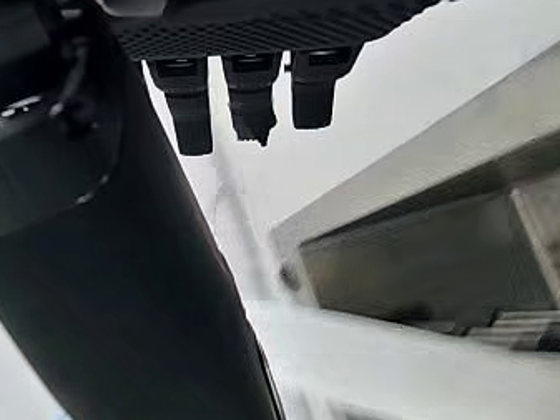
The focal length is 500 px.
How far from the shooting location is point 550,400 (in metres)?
0.19

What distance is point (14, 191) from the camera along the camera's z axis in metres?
0.06

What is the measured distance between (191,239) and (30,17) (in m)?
0.04

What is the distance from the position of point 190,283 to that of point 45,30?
4.2cm

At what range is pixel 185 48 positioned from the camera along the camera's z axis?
7.8 centimetres

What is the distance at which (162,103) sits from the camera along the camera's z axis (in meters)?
0.26

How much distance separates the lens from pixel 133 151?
0.214ft

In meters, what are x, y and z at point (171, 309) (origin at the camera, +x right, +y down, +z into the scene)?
(-0.016, 0.015, 0.076)

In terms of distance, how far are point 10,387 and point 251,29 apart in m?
0.51

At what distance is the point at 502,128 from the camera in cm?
16.6

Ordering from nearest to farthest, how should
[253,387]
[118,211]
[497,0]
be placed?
1. [118,211]
2. [253,387]
3. [497,0]

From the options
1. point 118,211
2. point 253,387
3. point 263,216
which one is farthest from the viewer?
point 263,216

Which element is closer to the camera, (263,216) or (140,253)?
(140,253)

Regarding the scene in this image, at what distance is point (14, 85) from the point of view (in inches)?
2.28

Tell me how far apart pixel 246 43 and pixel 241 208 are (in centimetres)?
46.6

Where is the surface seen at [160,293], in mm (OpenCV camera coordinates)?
(-18, 12, 74)

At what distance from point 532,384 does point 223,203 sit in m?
0.39

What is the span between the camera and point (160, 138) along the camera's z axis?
0.07 meters

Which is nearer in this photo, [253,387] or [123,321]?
[123,321]

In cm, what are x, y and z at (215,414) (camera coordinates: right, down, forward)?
(-1.2, 3.6, 8.9)

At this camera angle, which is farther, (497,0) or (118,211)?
(497,0)

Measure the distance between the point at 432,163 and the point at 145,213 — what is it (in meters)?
0.15

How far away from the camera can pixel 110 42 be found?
0.06 meters
